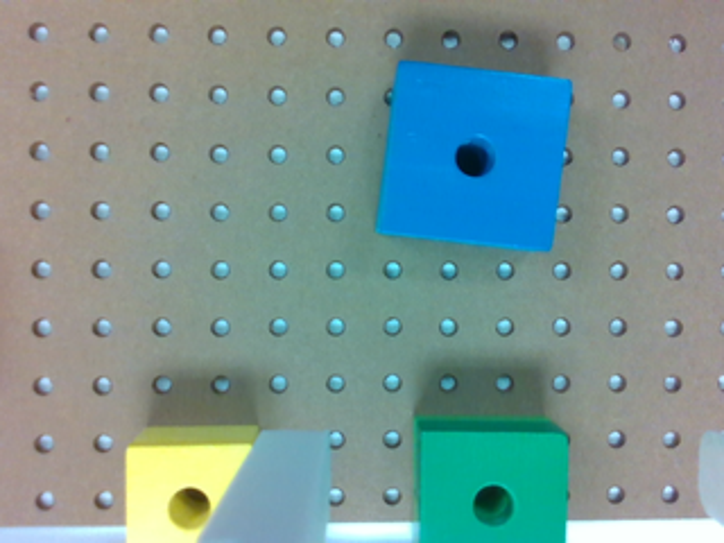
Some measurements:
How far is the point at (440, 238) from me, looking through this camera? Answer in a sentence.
From the viewpoint of this photo, the point at (440, 238) is 0.279 metres away.

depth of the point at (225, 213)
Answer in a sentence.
From the lens, the point at (225, 213) is about 0.307 metres away.

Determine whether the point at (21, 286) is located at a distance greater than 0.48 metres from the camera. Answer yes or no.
No

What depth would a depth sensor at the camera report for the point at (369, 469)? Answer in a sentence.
The point at (369, 469) sits 0.311 metres from the camera.

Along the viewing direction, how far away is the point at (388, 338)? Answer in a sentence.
The point at (388, 338) appears at a camera distance of 0.310 metres.

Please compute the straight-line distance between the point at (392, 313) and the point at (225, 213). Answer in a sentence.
The distance separating the point at (392, 313) and the point at (225, 213) is roughly 0.086 metres.

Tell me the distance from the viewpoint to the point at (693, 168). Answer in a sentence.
The point at (693, 168) lies at roughly 0.314 metres from the camera.

